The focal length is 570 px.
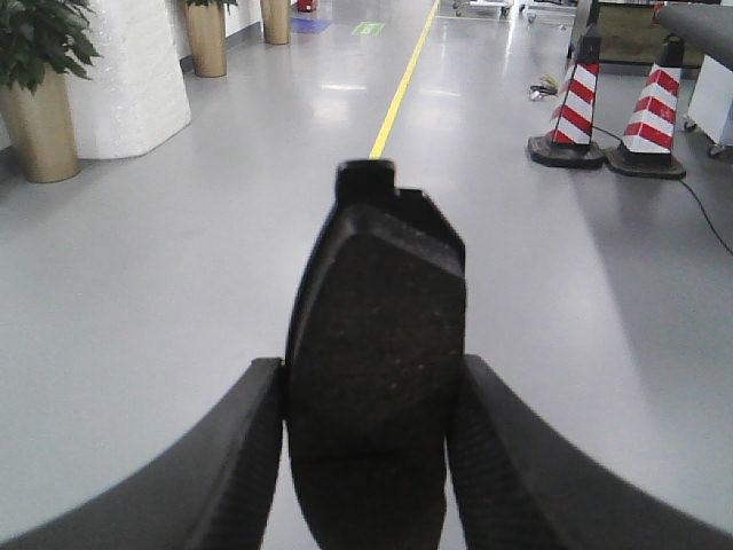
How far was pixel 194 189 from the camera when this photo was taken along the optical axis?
2558mm

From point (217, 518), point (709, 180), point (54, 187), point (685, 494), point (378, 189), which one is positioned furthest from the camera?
point (709, 180)

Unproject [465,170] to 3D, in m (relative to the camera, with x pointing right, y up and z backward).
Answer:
(0.493, 0.431, -2.811)

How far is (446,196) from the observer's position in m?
2.536

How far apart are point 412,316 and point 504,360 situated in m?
1.573

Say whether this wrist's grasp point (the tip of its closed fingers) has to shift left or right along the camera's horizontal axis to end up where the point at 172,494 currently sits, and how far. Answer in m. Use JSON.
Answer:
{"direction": "left", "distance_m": 0.024}

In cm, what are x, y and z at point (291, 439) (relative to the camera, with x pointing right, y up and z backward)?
(-2.0, -4.9, -15.3)

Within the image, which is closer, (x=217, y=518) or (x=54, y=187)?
(x=217, y=518)

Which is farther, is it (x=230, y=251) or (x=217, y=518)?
(x=230, y=251)

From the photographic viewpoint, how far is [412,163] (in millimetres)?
2882

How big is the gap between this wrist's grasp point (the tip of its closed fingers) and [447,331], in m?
0.030

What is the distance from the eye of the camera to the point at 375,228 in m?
0.125

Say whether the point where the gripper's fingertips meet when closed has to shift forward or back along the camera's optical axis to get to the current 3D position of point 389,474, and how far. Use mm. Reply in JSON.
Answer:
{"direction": "forward", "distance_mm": 37}

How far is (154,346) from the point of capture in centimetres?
164.9

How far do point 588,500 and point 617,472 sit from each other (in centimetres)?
144.7

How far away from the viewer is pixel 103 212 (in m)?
2.357

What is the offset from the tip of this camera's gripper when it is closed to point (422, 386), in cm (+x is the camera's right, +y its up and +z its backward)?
(1.4, -0.4, -2.5)

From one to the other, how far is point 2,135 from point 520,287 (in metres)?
2.363

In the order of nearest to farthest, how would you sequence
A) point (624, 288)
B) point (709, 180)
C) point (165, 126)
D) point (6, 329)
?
point (6, 329)
point (624, 288)
point (709, 180)
point (165, 126)

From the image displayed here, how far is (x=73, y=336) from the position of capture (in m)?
1.686

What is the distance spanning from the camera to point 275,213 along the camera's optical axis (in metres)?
2.371

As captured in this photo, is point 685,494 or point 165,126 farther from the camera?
point 165,126

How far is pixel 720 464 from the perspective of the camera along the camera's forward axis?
1.340 metres

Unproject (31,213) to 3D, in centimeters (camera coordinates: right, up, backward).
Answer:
(-138.1, 17.7, -234.1)

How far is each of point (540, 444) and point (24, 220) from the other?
2625 mm

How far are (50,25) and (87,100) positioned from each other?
17.35 inches

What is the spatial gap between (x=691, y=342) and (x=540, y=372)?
516mm
